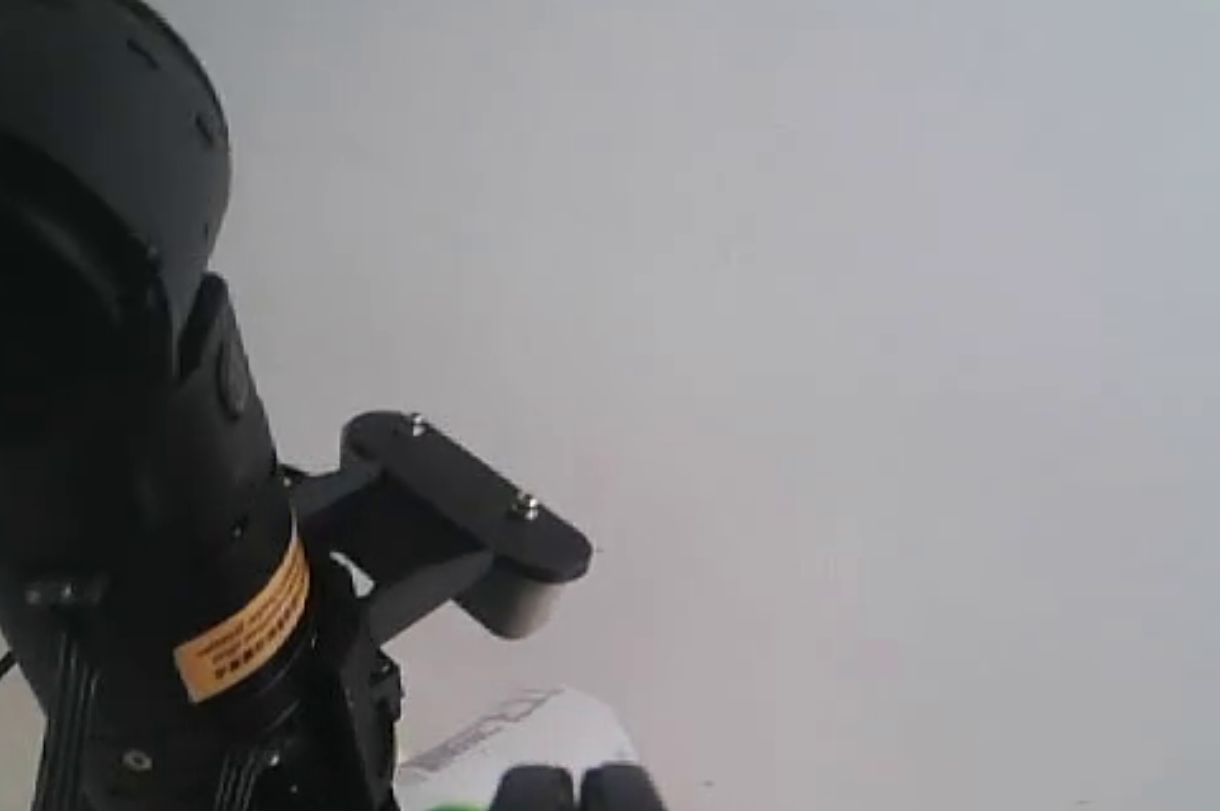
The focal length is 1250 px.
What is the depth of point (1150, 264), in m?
0.614
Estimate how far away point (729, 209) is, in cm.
67.1
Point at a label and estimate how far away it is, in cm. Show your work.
Pixel: (221, 657)
Endpoints: (186, 688), (308, 569)
Size in pixels = sqrt((308 - 186)^2 + (688 - 569)^2) = 170 px
Real size: about 3.6 cm
Distance from the camera = focal length * real size / size in pixels = 1250 * 3.6 / 170 = 26.5 cm
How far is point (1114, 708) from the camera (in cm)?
66.6
